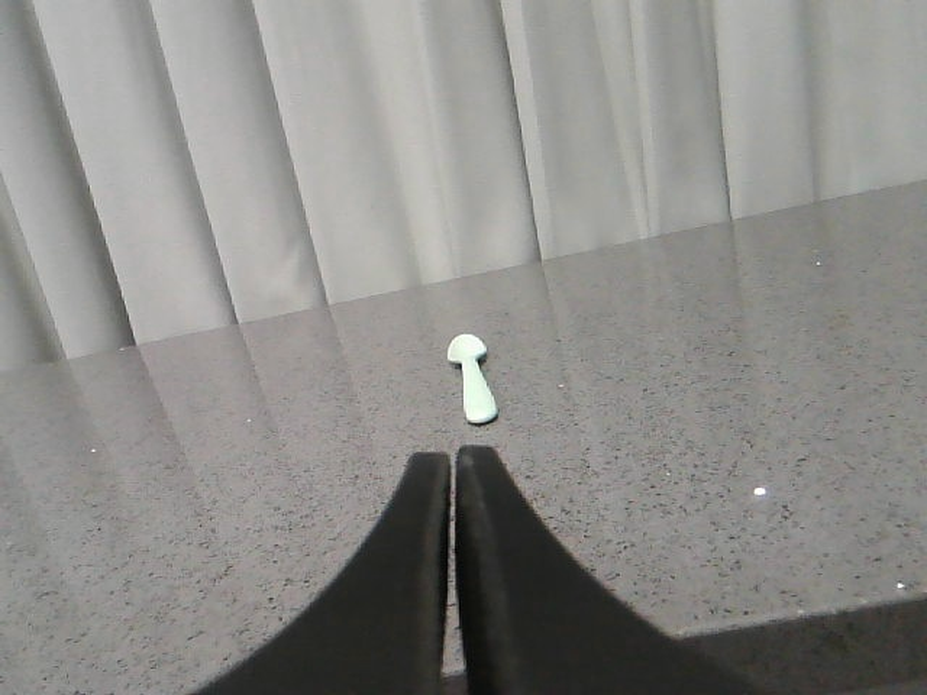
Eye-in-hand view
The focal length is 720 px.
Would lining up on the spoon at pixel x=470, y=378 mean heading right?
yes
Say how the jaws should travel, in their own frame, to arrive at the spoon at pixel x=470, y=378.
2.5 cm to the right, 16.9 cm down and 38.3 cm forward
